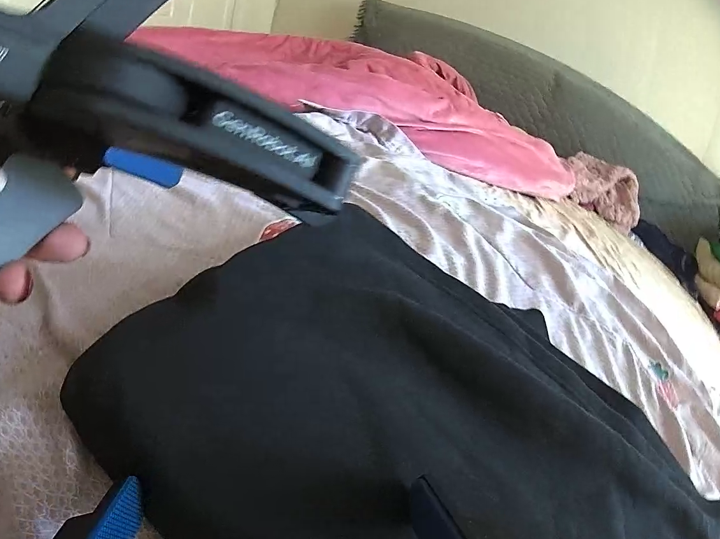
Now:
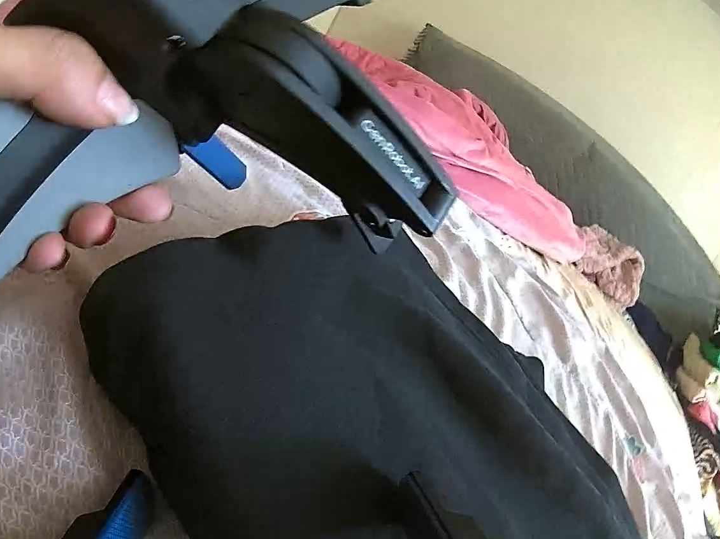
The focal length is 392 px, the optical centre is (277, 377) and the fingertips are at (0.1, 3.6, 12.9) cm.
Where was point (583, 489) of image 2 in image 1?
[601, 436]
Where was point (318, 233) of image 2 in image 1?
[279, 242]
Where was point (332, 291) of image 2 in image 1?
[298, 303]
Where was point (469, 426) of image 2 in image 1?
[461, 400]
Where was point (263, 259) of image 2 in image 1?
[224, 290]
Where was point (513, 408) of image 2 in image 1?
[506, 372]
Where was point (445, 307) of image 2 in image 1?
[429, 282]
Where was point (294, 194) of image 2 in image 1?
[258, 206]
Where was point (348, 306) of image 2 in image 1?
[318, 313]
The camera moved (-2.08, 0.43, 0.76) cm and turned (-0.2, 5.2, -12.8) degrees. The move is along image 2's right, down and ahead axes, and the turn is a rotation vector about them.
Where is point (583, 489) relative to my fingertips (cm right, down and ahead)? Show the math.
Same point in image 1: (601, 436)
Lens distortion: too large to triangulate
Depth ≈ 15.0 cm
Right of the camera ≈ 15.9 cm
Down from the camera ≈ 5.8 cm
Offset = (right, down, depth) - fingertips = (15.9, 5.8, 15.0) - (0.1, 3.6, 12.9) = (15.8, 2.2, 2.1) cm
Would closing now pinch that exact spot? no
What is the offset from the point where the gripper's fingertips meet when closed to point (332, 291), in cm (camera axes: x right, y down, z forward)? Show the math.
Same point in image 1: (298, 303)
Lens distortion: small
With the camera's turn undone = (298, 303) rotated by (0.2, -5.2, 12.8) degrees = (279, 304)
Shift in x = 279 - 332 = -53 px
Pixels from centre = 279 - 277 = 2 px
Depth = (focal length * move right - pixels from centre * move ahead) / shift = (392 * (-2.08) - 2 * 0.76) / (-53) = (-815.36 - 1.52) / (-53) = -816.88 / (-53) = 15.4 cm
Right of the camera = (x - centre x) * depth / focal length = (332 - 277) * 15.4 / 392 = 2.2 cm
Down from the camera = (y - centre y) * depth / focal length = (291 - 377) * 15.4 / 392 = -3.4 cm
Offset = (right, down, depth) - fingertips = (2.2, -3.4, 15.4) - (0.1, 3.6, 12.9) = (2.1, -7.0, 2.5) cm
Would closing now pinch that exact spot? no
